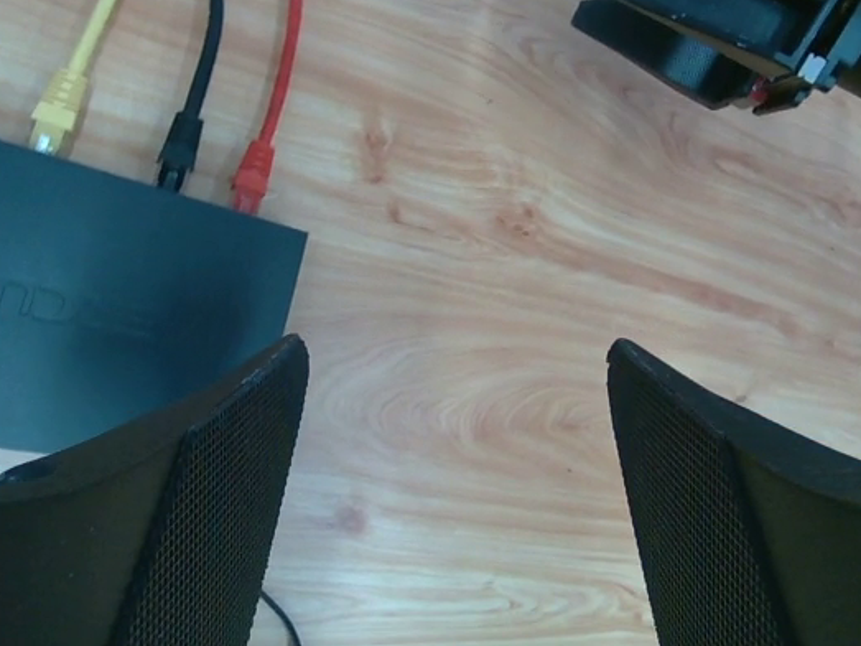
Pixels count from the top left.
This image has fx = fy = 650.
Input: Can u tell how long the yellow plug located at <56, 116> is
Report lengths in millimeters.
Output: 33
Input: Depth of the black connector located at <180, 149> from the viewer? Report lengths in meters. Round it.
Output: 0.25
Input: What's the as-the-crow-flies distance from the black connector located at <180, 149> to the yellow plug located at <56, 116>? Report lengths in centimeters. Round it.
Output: 4
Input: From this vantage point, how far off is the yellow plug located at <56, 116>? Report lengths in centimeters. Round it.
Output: 23
